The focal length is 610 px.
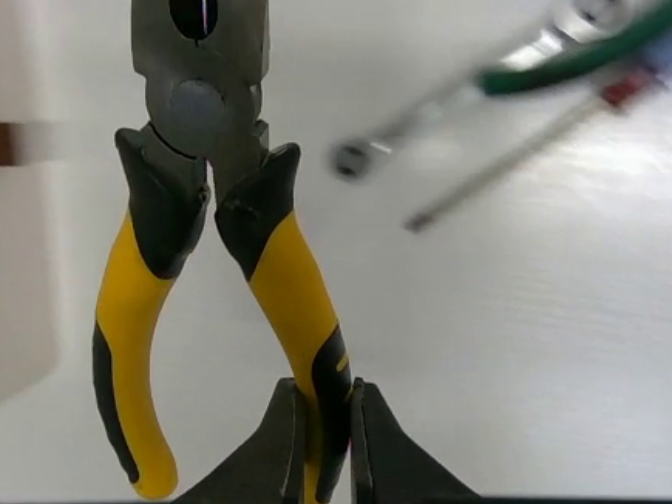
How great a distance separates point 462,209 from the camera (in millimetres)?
276

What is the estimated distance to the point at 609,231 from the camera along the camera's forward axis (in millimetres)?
264

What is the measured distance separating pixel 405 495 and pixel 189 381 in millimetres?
265

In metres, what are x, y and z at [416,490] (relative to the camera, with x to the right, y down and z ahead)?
(0.011, 0.032, 0.078)

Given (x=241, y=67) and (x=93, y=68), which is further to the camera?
(x=93, y=68)

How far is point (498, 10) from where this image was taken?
257 mm

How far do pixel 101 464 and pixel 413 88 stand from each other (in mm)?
271

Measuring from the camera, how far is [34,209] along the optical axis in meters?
0.316

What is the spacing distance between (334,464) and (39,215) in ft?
0.839

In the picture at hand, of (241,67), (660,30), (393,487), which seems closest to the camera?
(393,487)

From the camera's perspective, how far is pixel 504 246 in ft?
0.901

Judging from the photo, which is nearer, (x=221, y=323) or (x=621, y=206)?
(x=621, y=206)

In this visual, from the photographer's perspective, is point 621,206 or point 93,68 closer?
point 621,206

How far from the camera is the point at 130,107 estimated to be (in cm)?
30.1

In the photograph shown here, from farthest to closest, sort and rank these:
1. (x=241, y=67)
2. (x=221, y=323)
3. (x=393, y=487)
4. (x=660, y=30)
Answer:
(x=221, y=323) → (x=660, y=30) → (x=241, y=67) → (x=393, y=487)

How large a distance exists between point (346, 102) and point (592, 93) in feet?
0.340

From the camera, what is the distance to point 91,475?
1.149 feet

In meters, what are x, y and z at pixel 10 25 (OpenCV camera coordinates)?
(-0.156, -0.108, 0.299)

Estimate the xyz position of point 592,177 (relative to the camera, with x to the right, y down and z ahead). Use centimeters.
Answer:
(11.0, -3.2, 26.1)

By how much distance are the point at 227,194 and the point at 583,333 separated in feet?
0.709

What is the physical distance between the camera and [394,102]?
0.273m

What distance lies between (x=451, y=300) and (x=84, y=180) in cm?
19.4

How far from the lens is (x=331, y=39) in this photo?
274 mm
